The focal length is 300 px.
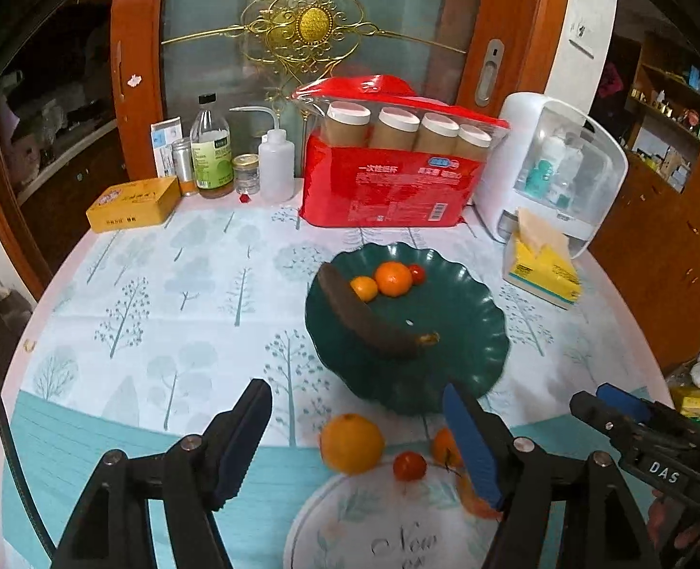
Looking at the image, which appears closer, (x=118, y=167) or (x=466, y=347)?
(x=466, y=347)

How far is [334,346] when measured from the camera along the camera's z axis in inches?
11.41

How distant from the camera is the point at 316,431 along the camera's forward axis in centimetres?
24.4

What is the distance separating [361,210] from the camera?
1.447ft

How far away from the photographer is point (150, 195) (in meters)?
0.42

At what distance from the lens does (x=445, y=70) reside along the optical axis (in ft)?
1.53

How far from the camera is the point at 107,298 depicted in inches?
12.28

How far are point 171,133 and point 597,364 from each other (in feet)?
2.85

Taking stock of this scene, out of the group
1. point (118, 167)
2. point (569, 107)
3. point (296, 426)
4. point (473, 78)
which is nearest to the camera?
point (296, 426)

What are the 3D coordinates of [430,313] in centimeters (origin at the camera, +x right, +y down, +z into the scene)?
(10.0, 3.5, 35.5)

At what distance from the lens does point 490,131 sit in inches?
15.45

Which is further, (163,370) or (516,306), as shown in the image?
(516,306)

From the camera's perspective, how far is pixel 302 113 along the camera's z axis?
517 millimetres

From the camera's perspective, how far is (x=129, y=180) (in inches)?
21.72

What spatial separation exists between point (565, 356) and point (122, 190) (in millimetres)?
821

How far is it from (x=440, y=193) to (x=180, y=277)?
404mm

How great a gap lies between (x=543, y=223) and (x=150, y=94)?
78.0cm

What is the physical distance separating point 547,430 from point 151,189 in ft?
2.32

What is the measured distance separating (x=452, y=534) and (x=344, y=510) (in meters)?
0.10

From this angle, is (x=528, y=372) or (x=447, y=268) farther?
(x=447, y=268)

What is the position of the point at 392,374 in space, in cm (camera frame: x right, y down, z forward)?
(4.3, 9.1, 28.7)

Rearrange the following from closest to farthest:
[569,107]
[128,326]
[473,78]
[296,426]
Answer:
1. [296,426]
2. [128,326]
3. [569,107]
4. [473,78]

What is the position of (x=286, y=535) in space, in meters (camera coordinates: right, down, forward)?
(-0.054, 0.203, 0.172)
